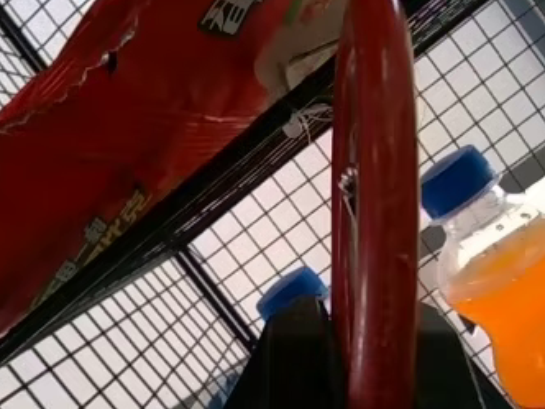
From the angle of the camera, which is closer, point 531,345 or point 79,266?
point 79,266

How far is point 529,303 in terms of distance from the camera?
22.8 cm

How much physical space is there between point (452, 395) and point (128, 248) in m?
0.083

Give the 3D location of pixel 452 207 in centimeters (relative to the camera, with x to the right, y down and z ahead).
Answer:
(6.6, 0.1, 23.9)

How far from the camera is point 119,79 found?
112 mm

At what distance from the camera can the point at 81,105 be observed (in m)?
0.112

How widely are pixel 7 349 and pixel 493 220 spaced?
174 mm

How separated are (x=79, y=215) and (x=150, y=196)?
0.014m

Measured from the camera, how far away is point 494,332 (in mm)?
236

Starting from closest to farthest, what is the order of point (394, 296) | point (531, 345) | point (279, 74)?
point (394, 296) < point (279, 74) < point (531, 345)

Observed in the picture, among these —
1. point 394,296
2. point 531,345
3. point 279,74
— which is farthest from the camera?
point 531,345

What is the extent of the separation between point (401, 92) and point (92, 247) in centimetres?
8.7

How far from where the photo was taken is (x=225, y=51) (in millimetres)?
120

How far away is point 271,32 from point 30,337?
0.079m

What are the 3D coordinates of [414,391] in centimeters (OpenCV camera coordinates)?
(1.4, 1.8, 6.2)

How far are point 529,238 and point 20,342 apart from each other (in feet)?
0.584

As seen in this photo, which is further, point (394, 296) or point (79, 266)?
point (79, 266)

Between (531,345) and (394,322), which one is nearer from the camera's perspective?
(394,322)

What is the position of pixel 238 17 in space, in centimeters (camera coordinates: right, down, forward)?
(-0.6, -3.3, 11.8)

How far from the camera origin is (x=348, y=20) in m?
0.069

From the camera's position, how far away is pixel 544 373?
225mm

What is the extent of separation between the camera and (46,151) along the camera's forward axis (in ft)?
0.379

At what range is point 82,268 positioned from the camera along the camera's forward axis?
0.133m
